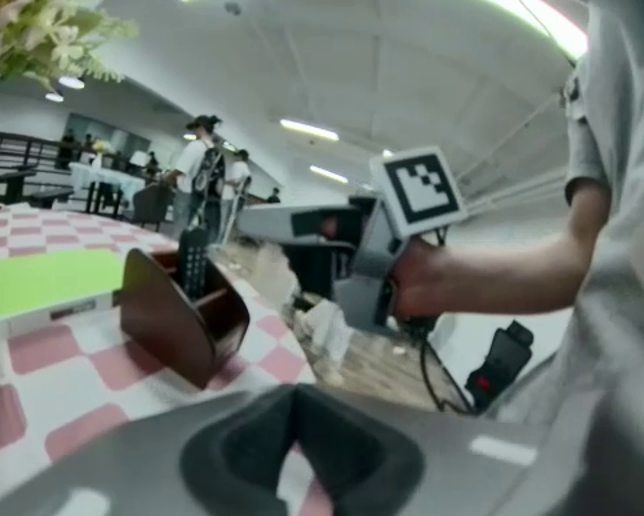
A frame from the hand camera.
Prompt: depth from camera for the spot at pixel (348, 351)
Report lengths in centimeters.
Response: 197.8

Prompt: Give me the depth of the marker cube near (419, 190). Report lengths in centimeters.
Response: 14.8

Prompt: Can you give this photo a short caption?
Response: Handheld gripper beside a checkered table

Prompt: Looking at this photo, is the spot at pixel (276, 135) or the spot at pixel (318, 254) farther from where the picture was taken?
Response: spot at pixel (276, 135)

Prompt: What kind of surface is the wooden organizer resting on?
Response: It is resting on a table with a pink and white checkered covering.

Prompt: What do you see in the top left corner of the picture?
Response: It is a bunch of pale flowers with green leaves.

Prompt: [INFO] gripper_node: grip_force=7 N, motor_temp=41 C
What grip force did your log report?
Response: The log reported a grip force of 7 N.

